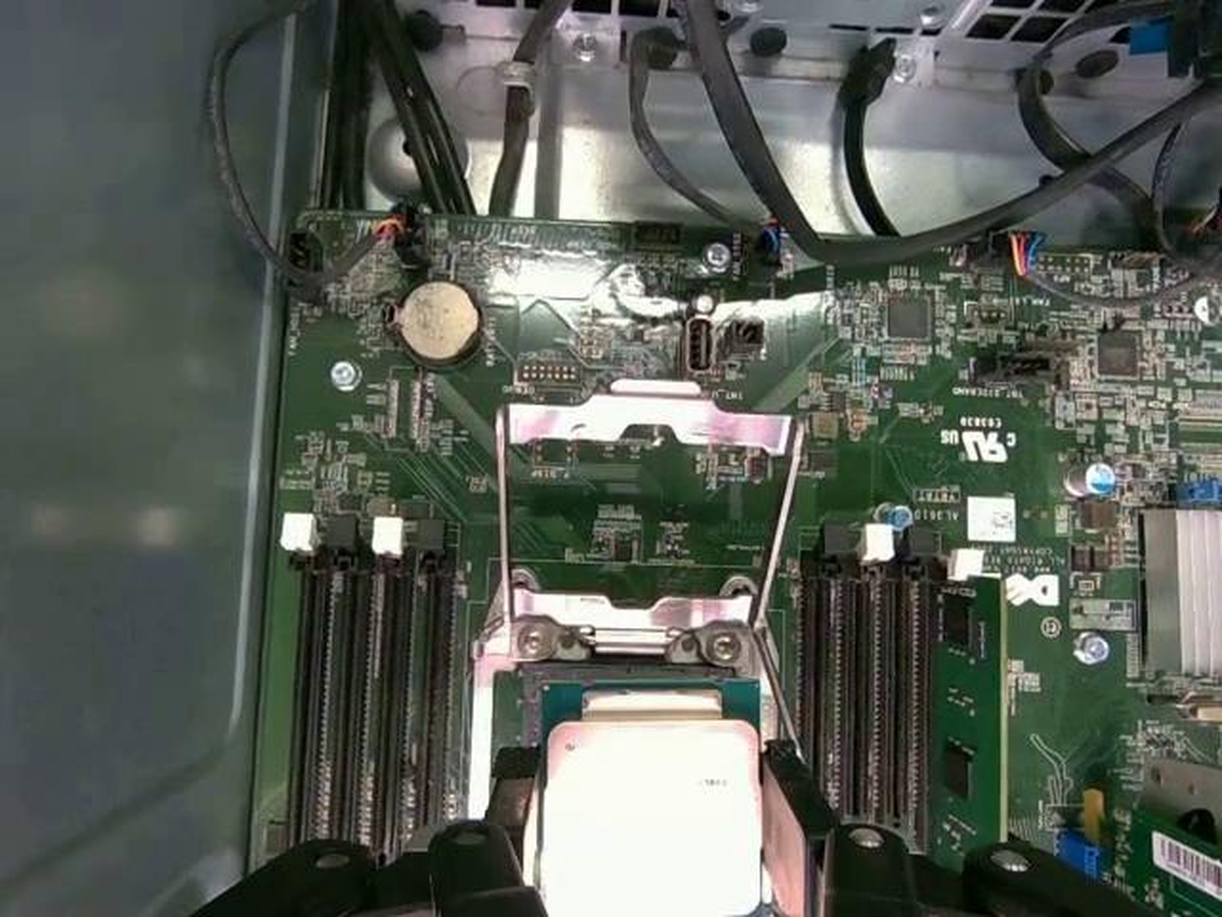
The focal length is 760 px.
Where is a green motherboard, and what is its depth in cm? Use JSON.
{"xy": [995, 705], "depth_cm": 16.2}
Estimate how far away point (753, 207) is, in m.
0.218
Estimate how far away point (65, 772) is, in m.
0.118
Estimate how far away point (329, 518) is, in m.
0.175
